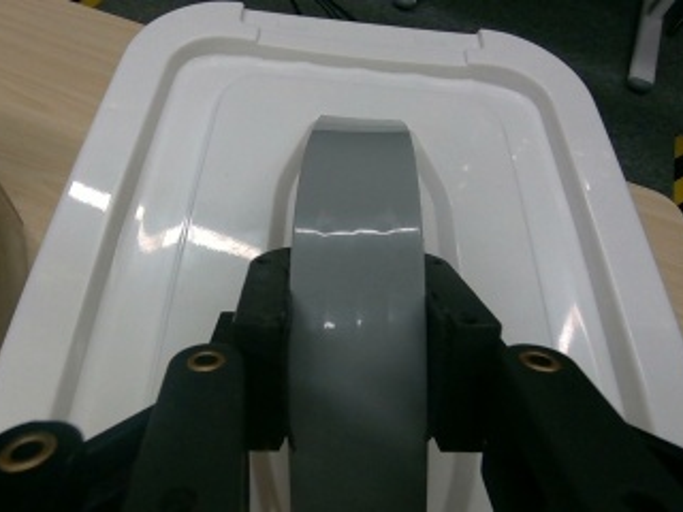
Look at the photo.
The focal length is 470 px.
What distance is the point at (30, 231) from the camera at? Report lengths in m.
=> About 0.27 m
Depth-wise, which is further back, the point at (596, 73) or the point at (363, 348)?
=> The point at (596, 73)
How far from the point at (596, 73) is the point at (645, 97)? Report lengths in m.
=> About 0.15 m
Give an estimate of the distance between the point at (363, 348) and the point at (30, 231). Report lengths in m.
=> About 0.28 m
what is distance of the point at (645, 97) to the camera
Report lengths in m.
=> About 1.45 m
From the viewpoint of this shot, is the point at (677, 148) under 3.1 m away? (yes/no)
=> Yes
